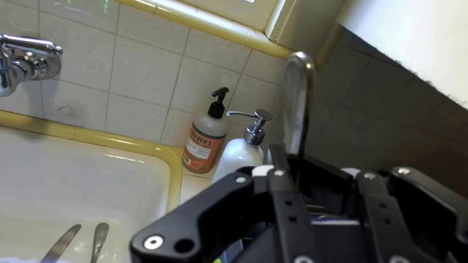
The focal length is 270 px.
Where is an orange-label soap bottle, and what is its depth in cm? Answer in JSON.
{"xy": [208, 130], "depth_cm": 48.4}
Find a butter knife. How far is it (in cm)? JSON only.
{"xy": [64, 241], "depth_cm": 51.5}
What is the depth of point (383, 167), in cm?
69.6
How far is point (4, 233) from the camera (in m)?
0.491
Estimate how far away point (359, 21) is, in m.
0.398
